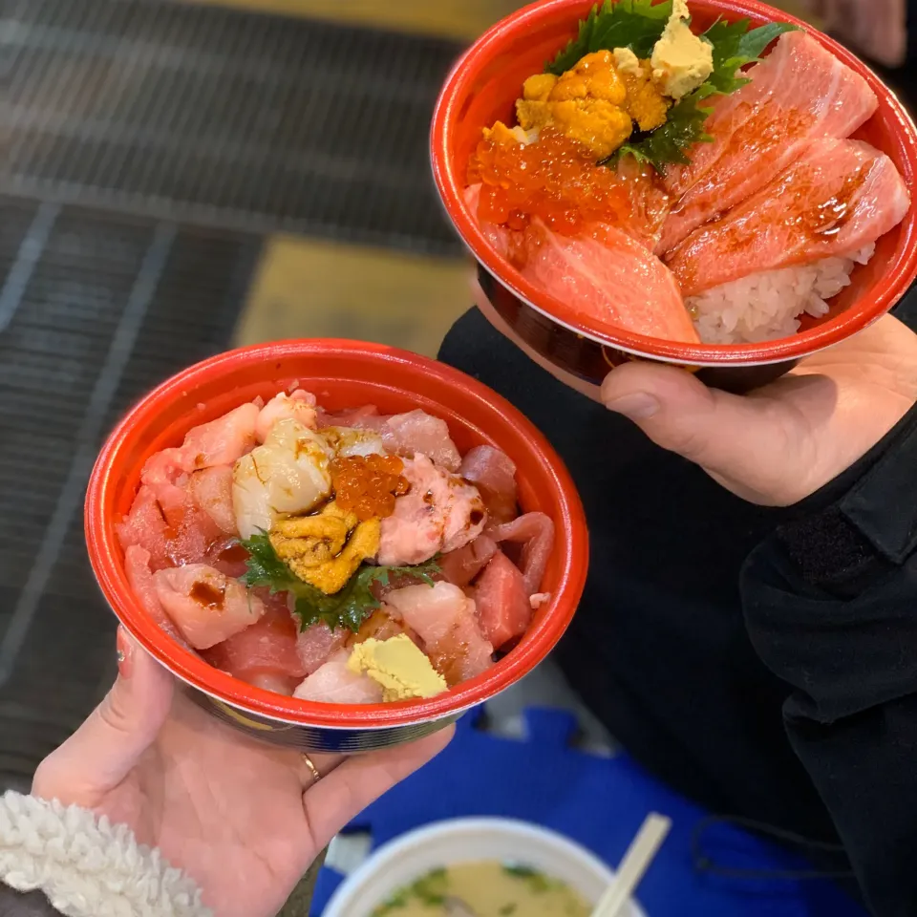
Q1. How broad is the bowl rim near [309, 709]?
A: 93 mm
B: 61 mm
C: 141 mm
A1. C

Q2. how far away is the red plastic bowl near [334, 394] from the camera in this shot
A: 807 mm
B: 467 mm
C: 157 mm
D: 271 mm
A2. B

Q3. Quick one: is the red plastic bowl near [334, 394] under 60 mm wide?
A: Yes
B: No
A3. B

